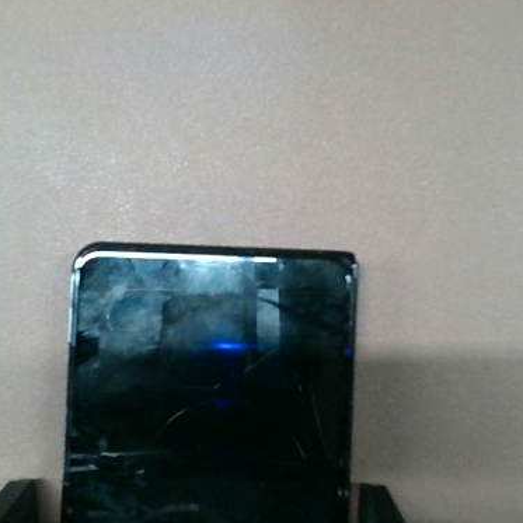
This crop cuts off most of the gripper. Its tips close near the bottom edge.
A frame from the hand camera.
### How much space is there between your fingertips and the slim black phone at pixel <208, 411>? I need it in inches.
My estimate: 1.8 inches.

